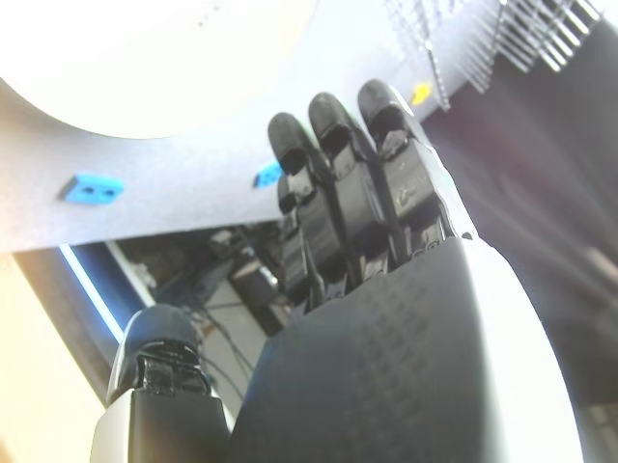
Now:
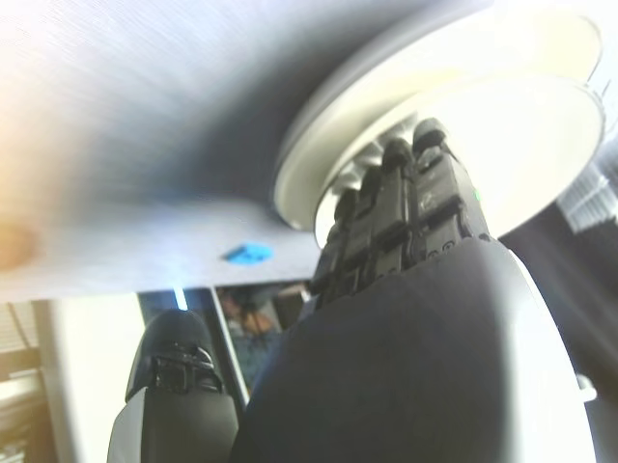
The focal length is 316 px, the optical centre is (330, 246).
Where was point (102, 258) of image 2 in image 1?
out of view
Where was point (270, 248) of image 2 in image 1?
[118, 177]
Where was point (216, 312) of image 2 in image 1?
[133, 288]
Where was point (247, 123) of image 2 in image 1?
out of view
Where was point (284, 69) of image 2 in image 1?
out of view
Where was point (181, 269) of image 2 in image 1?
[12, 218]
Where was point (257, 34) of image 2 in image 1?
out of view
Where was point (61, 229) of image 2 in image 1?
out of view
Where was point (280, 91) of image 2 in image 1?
out of view
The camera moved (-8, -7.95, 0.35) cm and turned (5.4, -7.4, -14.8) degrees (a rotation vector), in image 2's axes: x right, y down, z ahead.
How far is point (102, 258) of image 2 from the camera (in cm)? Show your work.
Same point in image 1: out of view, so can't triangulate
Depth ≈ 21.0 cm
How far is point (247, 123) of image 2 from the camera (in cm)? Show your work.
Same point in image 1: out of view, so can't triangulate
Depth ≈ 15.2 cm
